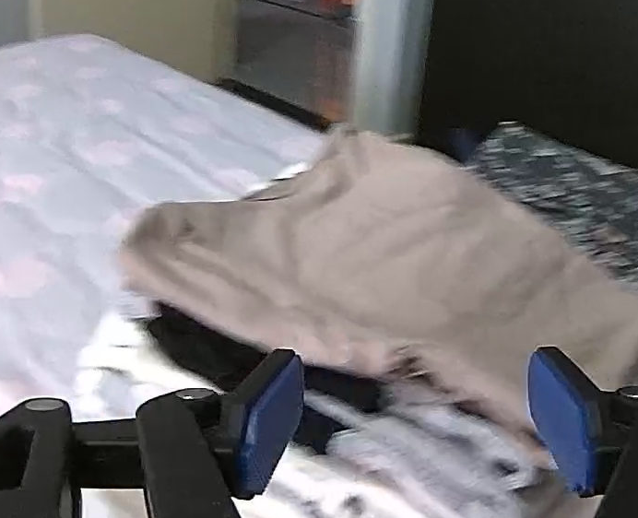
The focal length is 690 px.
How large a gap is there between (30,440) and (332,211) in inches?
11.74

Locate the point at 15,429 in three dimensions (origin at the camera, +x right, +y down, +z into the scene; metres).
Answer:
(-0.045, 0.025, 0.093)

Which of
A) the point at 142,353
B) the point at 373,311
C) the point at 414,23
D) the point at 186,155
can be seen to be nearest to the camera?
the point at 373,311

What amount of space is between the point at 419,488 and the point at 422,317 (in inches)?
2.98

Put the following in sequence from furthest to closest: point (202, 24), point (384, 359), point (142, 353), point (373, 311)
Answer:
1. point (202, 24)
2. point (142, 353)
3. point (373, 311)
4. point (384, 359)

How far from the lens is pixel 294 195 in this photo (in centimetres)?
40.9

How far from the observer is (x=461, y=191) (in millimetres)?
384

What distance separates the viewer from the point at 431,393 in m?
0.26

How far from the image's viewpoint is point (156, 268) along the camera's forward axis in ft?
1.05

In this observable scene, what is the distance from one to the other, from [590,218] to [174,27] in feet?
6.33

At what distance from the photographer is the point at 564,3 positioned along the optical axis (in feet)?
4.81

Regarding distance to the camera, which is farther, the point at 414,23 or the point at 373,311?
the point at 414,23

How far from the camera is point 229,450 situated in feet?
0.31

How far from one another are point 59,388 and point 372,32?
61.40 inches

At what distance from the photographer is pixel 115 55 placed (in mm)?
1193

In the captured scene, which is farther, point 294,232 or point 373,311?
point 294,232

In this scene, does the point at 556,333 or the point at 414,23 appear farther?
the point at 414,23

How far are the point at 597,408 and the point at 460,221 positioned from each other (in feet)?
0.89

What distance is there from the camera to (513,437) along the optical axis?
0.25 m

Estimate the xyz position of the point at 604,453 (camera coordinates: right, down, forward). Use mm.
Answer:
(40, 28, 89)

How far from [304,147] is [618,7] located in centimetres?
94.2

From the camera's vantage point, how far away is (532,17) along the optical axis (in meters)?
1.54

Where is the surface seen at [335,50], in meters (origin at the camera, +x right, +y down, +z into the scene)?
(0.059, -0.924, 2.972)
